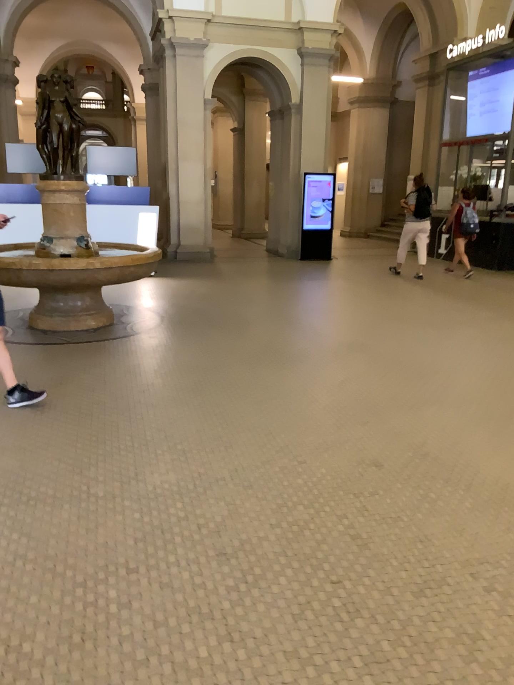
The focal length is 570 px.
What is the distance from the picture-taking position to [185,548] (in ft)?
7.77

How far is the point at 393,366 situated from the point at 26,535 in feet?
10.6

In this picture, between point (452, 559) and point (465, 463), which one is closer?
point (452, 559)

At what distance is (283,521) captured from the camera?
257 centimetres

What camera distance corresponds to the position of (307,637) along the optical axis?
1914mm

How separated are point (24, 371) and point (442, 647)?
373 centimetres

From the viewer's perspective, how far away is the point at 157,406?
3.90m

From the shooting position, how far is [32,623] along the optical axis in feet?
6.46

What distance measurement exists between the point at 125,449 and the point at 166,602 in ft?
4.28

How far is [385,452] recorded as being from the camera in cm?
326

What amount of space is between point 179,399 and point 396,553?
6.85ft

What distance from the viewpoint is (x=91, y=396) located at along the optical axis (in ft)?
13.4

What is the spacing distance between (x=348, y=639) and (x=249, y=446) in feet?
4.92

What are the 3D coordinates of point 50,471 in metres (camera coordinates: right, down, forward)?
(-1.08, 0.68, 2.98)

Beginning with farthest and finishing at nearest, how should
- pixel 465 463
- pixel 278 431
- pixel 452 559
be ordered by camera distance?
1. pixel 278 431
2. pixel 465 463
3. pixel 452 559

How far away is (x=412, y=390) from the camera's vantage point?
426 centimetres

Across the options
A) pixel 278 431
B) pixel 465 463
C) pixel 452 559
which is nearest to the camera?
pixel 452 559

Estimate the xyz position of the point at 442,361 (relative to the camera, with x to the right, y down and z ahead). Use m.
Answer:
(1.60, 0.18, 4.99)

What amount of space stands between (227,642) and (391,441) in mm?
1800

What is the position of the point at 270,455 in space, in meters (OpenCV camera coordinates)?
(0.07, 0.64, 3.22)

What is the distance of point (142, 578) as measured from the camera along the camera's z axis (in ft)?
7.17
